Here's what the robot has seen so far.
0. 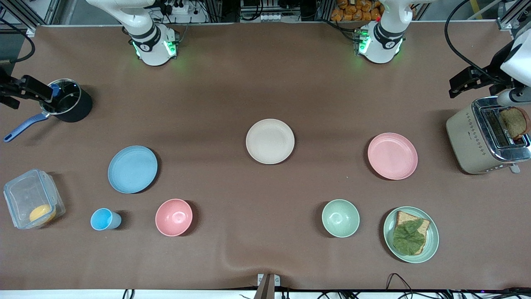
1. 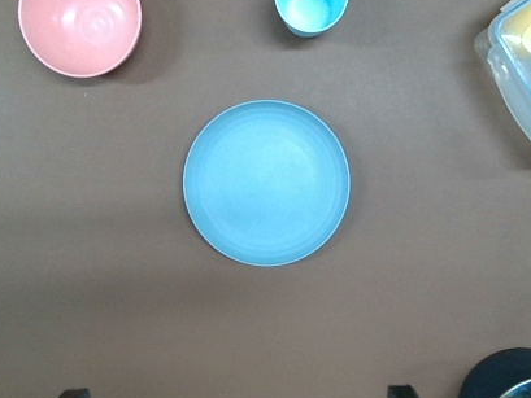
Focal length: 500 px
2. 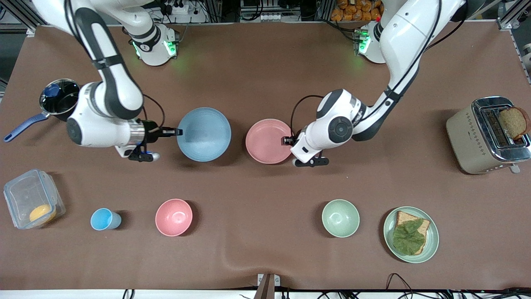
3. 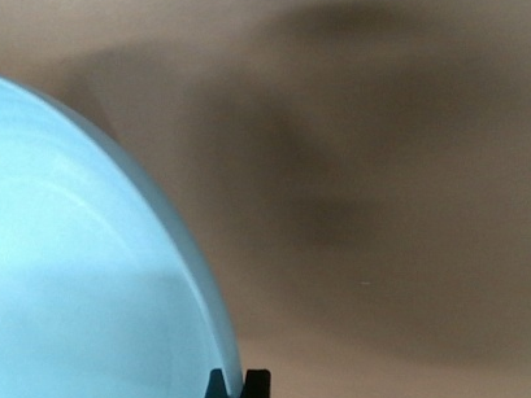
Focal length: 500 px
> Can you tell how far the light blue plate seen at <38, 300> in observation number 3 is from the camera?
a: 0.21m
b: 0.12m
a: 0.21m
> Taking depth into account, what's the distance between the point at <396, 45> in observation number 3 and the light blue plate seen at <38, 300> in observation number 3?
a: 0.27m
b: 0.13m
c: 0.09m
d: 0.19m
d: 0.19m
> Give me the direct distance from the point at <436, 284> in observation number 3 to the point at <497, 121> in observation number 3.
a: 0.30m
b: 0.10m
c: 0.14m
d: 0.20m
b: 0.10m
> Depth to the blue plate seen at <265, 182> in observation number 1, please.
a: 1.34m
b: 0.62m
b: 0.62m
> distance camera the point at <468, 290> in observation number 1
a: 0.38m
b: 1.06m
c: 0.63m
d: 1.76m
c: 0.63m
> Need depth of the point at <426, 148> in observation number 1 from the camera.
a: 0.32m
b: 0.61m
b: 0.61m
